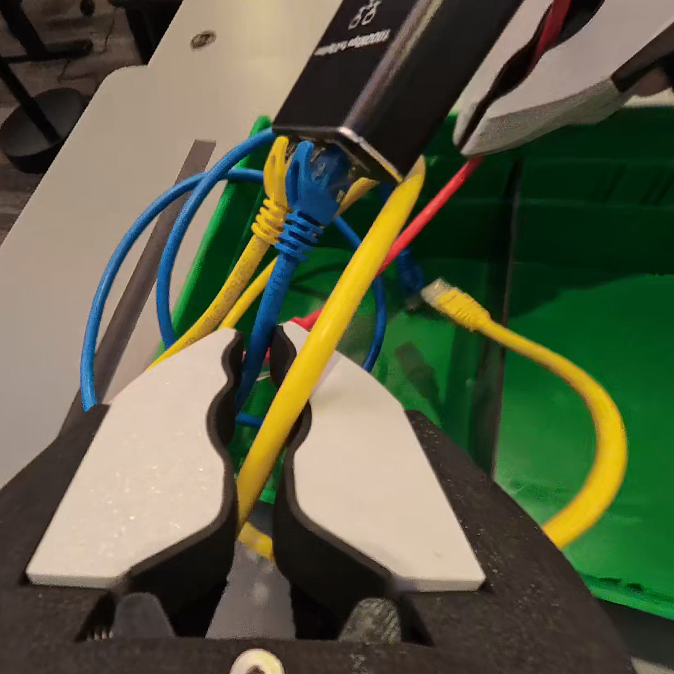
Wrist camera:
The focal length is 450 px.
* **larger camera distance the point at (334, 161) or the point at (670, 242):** the point at (670, 242)
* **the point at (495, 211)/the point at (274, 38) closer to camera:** the point at (495, 211)
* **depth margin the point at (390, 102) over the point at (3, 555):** 4 cm
